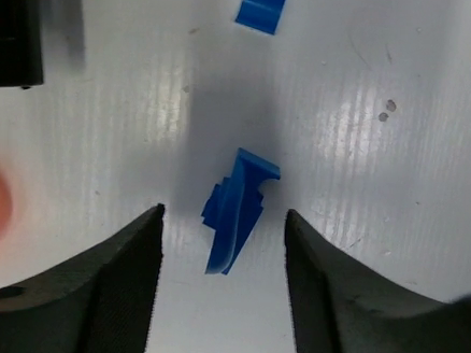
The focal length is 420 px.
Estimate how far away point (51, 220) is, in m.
0.186
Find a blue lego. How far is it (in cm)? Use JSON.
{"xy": [241, 202], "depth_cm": 16.6}
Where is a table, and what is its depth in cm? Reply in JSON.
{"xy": [413, 230], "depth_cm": 18.1}
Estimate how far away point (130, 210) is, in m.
0.184
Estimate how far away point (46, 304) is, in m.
0.068
